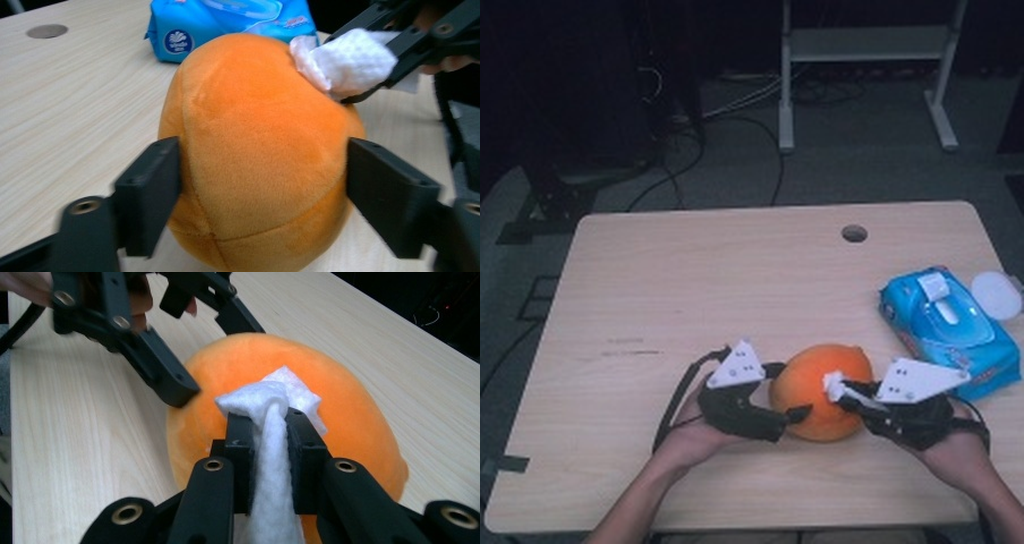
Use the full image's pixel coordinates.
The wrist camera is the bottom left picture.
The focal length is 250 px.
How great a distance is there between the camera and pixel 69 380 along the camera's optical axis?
0.783 feet

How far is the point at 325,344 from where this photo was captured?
0.358 meters

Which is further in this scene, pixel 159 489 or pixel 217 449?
pixel 159 489

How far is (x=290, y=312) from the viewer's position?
0.407 m

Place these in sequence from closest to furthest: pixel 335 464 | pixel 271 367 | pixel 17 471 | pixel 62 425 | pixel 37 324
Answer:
pixel 335 464 < pixel 271 367 < pixel 17 471 < pixel 62 425 < pixel 37 324

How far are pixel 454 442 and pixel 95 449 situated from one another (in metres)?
0.357

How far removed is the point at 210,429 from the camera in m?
0.100

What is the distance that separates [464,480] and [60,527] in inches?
13.36

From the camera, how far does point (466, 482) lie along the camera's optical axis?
0.767 feet

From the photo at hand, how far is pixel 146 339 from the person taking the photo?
0.389 ft

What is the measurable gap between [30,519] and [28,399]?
0.112m

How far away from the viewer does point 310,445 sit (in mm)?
74

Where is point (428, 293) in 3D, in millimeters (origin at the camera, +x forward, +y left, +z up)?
(1298, -1003, 610)

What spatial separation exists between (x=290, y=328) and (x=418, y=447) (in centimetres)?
22.7

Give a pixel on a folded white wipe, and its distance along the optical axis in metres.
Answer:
(266, 400), 0.092 metres

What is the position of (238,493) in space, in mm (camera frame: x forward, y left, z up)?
(75, 0, -26)

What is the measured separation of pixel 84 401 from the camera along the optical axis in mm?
225
